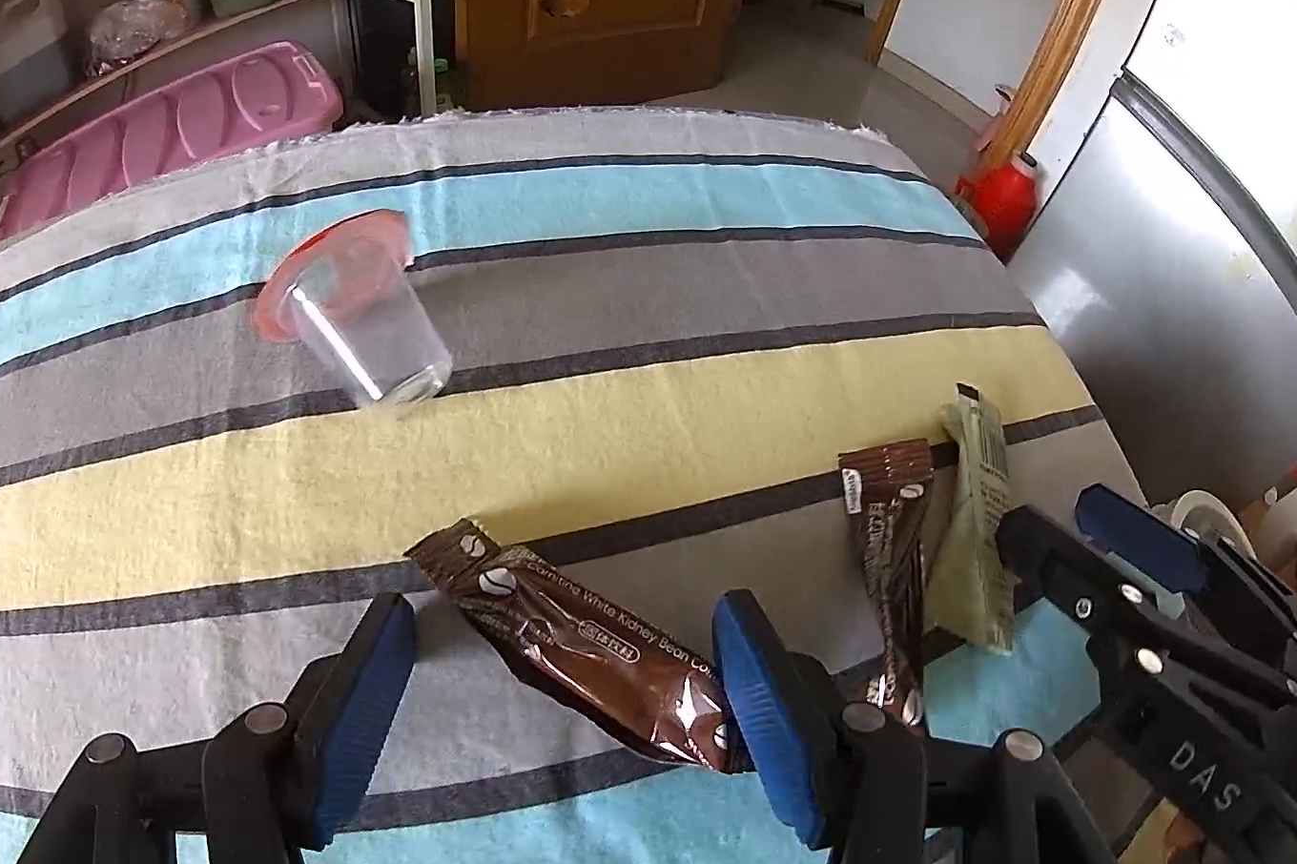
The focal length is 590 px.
Input: If a tracker's offset is estimated x minus true x (rightward positive), and it put the estimate on the pink lid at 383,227 when the truth was the pale green packet at 966,588, is the offset negative or positive?
Output: negative
Input: From the camera's view, which side of the pale green packet at 966,588 should you push, right or left, to slide it toward the pink lid?
Output: right
Input: With col = 1 - int(2 * x / width), which index would the pink storage box at 273,93 get, column 1 or column 0?
Output: column 1
